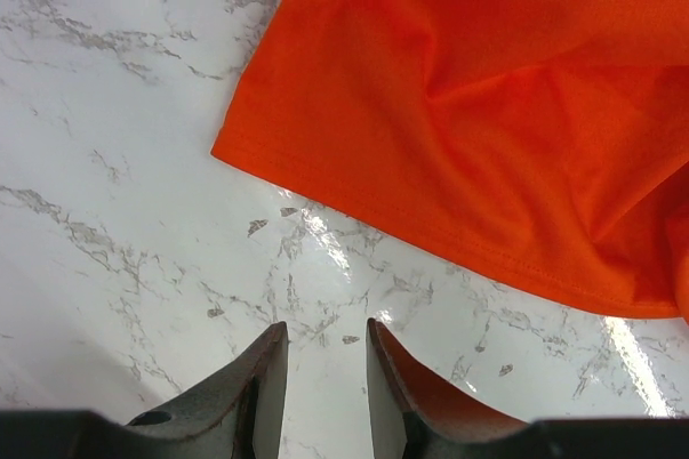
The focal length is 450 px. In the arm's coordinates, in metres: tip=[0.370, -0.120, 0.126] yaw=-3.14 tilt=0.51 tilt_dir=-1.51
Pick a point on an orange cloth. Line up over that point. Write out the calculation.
Orange cloth: pixel (507, 136)
Spot straight below the gripper: (334, 236)
Offset right in the image ≈ 0.087 m
Offset up in the image ≈ 0.056 m
Image right, in the arm's axes = (cos(yaw), sin(yaw)) = (cos(-3.14), sin(-3.14)) = (-1.000, -0.002)
Image up, in the arm's axes = (-sin(yaw), cos(yaw)) = (0.002, -1.000)
Move = offset right * image right + offset up * image up = 0.087 * (-1.000, -0.002) + 0.056 * (0.002, -1.000) = (-0.087, -0.056) m
New position = tip + move = (0.370, -0.120) + (-0.087, -0.056) = (0.283, -0.176) m
Distance to move = sqrt((-0.087)^2 + (-0.056)^2) = 0.103 m
Lined up to begin with (within 0.02 m)? 0.103 >= 0.02, so no
